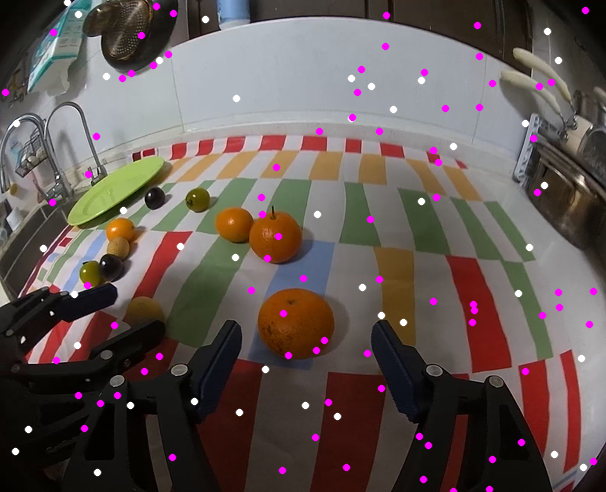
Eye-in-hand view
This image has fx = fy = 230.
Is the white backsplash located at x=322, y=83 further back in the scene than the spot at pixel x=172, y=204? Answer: Yes.
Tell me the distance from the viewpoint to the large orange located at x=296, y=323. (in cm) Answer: Approx. 11.1 centimeters.
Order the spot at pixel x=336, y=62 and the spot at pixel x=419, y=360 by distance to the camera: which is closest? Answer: The spot at pixel x=419, y=360.
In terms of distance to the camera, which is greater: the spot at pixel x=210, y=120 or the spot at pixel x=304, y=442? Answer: The spot at pixel x=210, y=120.
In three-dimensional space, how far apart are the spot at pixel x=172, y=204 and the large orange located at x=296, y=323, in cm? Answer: Approx. 24.5 centimeters.
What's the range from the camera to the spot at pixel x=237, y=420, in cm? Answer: Approx. 10.2 centimeters.
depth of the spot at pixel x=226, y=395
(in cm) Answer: Approx. 11.2 centimeters.
